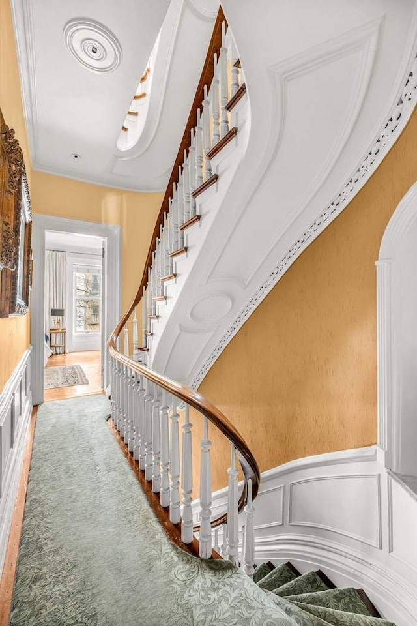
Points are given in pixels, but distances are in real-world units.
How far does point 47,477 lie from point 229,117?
2.86m

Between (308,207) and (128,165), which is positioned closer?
(308,207)

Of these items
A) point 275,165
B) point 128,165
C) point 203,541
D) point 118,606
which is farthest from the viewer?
point 128,165

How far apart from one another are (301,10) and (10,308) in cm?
198

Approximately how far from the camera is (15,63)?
7.23 ft

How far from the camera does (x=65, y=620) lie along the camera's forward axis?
41.7 inches

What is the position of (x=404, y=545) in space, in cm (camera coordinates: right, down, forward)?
(107, 126, 161)

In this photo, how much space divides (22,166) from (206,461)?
6.31ft

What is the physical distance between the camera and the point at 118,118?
10.2 feet

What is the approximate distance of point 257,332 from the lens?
288 centimetres

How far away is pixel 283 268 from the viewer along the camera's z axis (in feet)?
8.05

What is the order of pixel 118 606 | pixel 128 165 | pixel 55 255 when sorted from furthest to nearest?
pixel 55 255 > pixel 128 165 > pixel 118 606

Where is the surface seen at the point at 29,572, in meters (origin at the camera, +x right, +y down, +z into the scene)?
(-0.77, 1.11, 1.26)

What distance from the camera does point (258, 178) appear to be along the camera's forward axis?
175 centimetres

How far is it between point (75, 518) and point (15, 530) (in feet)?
0.93

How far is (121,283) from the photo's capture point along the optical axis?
13.7ft

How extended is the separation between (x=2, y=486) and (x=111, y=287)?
294 centimetres

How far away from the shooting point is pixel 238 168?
5.54 feet

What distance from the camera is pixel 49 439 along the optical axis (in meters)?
2.57

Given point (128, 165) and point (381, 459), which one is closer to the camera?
point (381, 459)

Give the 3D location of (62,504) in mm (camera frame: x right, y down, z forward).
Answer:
(-847, 1112, 1718)

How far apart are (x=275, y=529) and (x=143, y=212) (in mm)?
4138

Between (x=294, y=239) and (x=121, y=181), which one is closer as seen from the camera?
(x=294, y=239)
